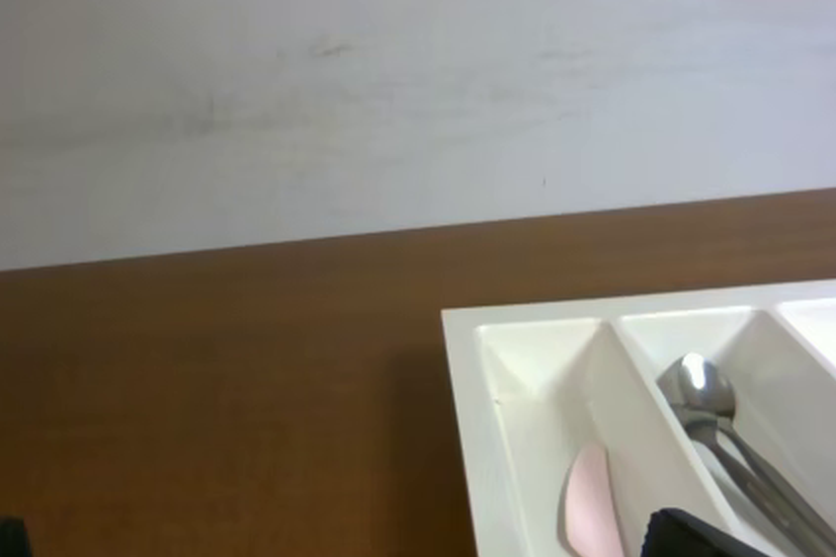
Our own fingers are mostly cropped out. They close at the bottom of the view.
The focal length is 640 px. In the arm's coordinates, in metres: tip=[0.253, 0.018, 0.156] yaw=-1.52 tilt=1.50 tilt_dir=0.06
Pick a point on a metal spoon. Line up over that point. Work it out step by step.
Metal spoon: pixel (692, 384)
Going straight down, the gripper lands: below the image
Error right in the image ≈ 0.176 m
Error up in the image ≈ 0.222 m
Image right, in the arm's axes = (cos(yaw), sin(yaw)) = (cos(-1.52), sin(-1.52)) = (0.051, -0.999)
Image up, in the arm's axes = (-sin(yaw), cos(yaw)) = (0.999, 0.051)
Move = error right · image right + error up · image up = 0.176 · (0.051, -0.999) + 0.222 · (0.999, 0.051) = (0.231, -0.165) m
Target = tip + move = (0.253, 0.018) + (0.231, -0.165) = (0.484, -0.147) m
Length of the move = √(0.231² + (-0.165)²) = 0.284 m
Lined up before moving (within 0.02 m)? 0.284 ≥ 0.02, so no
